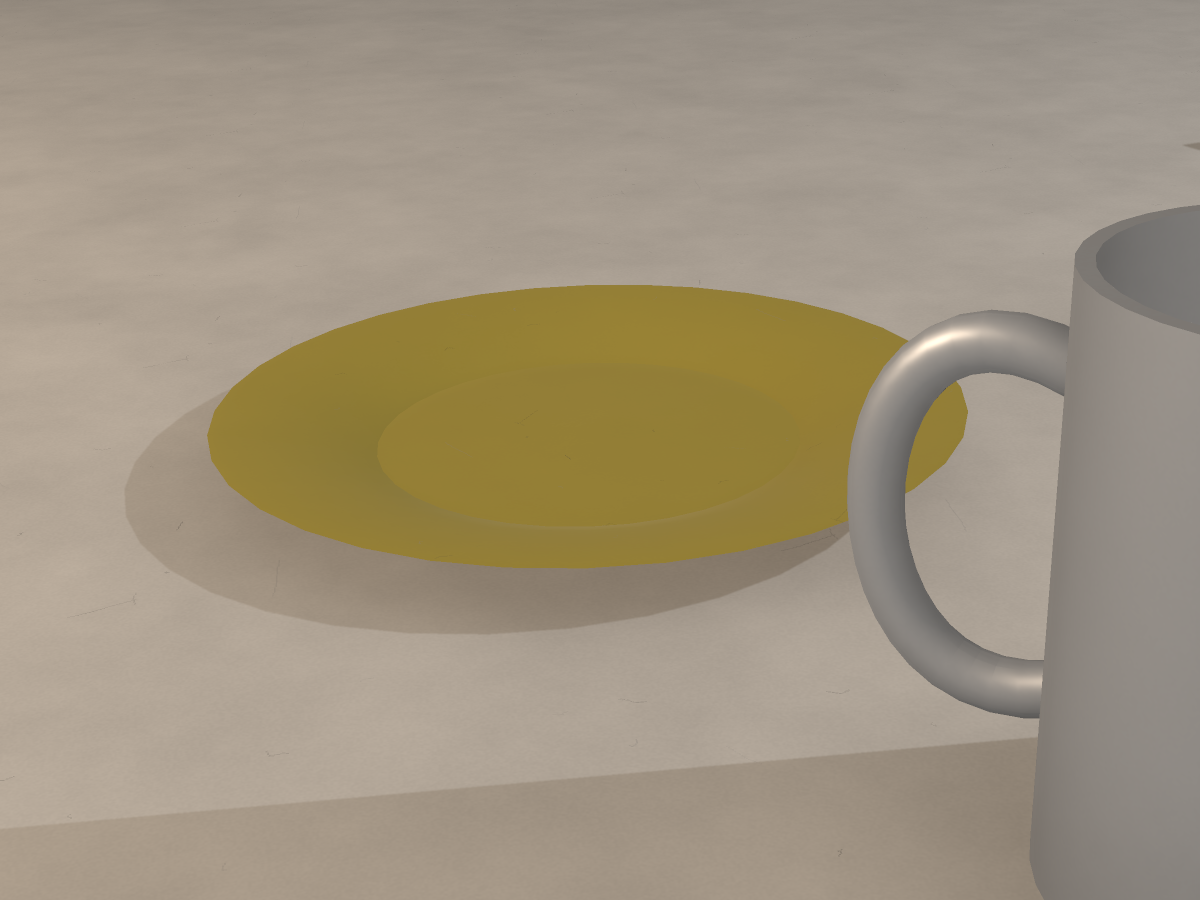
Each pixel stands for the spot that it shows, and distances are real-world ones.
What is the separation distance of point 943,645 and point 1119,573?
2.20 inches

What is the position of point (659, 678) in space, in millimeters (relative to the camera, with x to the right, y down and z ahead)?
(12, 46, 353)

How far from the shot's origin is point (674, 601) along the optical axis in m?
0.38

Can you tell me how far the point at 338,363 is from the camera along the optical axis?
1.624ft

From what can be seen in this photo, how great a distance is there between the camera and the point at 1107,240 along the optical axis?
265mm

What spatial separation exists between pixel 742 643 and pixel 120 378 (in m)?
0.24

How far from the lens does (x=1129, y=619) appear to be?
24.8 cm

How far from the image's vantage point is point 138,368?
53.2cm

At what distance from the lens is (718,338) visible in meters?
0.51

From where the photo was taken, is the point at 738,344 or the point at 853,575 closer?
the point at 853,575

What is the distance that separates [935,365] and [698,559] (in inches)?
5.18

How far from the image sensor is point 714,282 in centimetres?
59.2

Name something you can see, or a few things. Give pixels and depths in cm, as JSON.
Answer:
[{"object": "plate", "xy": [568, 426], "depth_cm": 46.7}]

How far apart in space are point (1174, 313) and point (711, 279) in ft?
1.04

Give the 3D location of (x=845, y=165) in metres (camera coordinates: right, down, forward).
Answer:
(0.103, -0.119, 0.733)

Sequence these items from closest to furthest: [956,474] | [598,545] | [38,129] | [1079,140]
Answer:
[598,545] < [956,474] < [1079,140] < [38,129]

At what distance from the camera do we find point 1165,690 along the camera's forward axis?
24.6cm

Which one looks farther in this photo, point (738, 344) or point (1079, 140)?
point (1079, 140)
